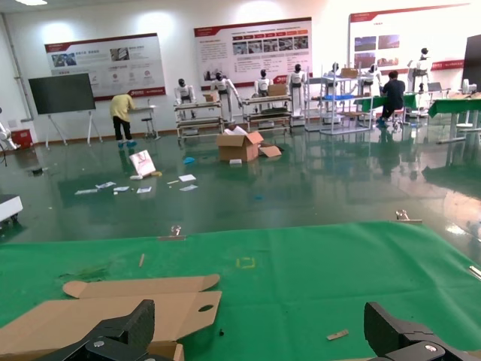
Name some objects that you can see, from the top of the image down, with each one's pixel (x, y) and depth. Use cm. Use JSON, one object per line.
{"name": "wall poster", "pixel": [389, 40], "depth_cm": 591.3}
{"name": "wall poster", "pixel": [240, 52], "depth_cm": 625.0}
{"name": "wall poster", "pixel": [132, 65], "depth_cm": 607.5}
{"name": "brown cardboard box", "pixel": [349, 73], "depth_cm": 584.2}
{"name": "white humanoid robot", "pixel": [419, 74], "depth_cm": 603.2}
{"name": "white humanoid robot", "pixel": [296, 81], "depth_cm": 644.9}
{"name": "white humanoid robot", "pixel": [261, 85], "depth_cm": 646.7}
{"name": "white humanoid robot", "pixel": [224, 86], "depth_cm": 644.9}
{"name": "white humanoid robot", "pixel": [372, 86], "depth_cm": 611.6}
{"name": "brown cardboard box", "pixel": [273, 89], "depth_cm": 650.8}
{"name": "black television screen", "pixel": [66, 93], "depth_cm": 605.1}
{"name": "white humanoid robot", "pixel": [184, 93], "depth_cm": 641.9}
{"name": "brown cardboard box", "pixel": [213, 97], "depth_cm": 647.8}
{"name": "red box", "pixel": [23, 138], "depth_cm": 624.3}
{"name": "brown cardboard box", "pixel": [243, 147], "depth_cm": 448.9}
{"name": "white paper bag", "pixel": [143, 162], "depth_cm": 417.5}
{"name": "brown cardboard box", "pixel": [182, 308], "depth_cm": 47.3}

